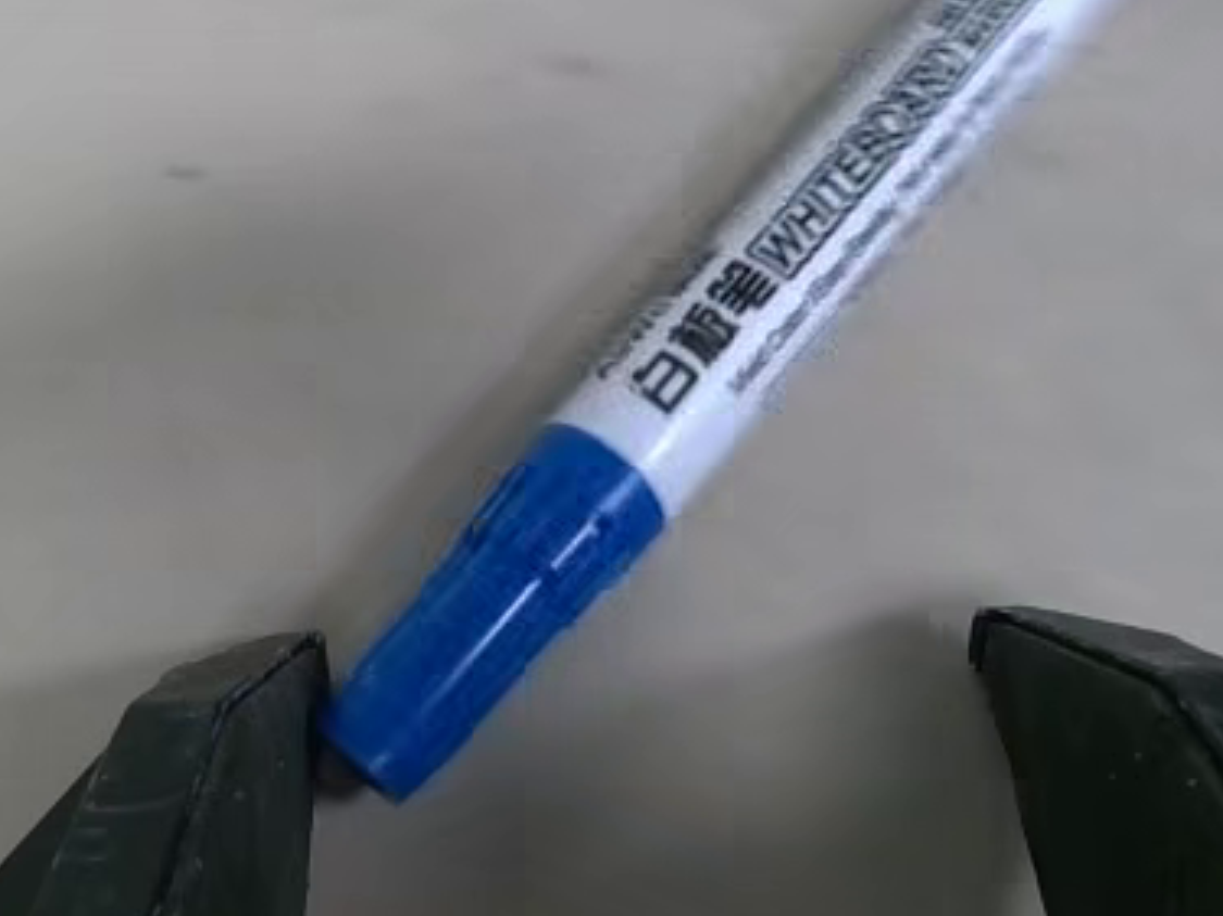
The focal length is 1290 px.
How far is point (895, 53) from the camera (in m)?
0.121
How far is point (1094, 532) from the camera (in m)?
0.112
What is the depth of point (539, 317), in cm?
11.9
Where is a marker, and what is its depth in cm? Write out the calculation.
Location: (784, 291)
Opposite edges: (694, 257), (803, 351)
Apparent size = sqrt((803 - 694)**2 + (351 - 257)**2) = 144 px
True size ~ 1.3 cm
Depth = focal length * true size / apparent size = 1290 * 1.3 / 144 = 11.6 cm
